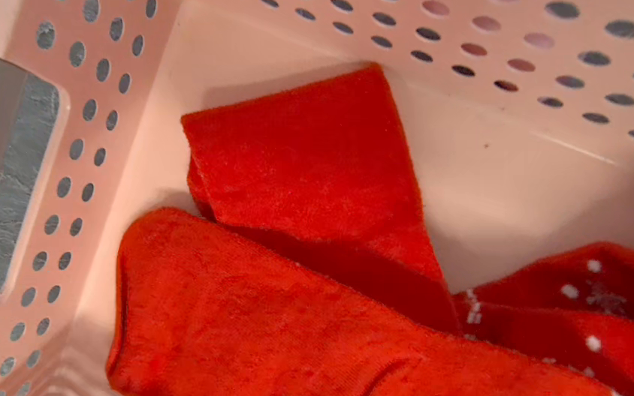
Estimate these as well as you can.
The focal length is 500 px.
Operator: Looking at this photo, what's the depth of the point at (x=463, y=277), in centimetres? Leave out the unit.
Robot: 21
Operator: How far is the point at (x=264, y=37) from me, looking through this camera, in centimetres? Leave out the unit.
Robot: 22
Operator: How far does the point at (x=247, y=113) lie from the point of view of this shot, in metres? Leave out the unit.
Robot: 0.21
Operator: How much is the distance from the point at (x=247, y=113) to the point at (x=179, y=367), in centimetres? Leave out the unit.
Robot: 10
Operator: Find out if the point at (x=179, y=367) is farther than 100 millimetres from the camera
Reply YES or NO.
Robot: YES.
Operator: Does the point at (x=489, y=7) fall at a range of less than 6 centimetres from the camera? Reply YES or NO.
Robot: NO.
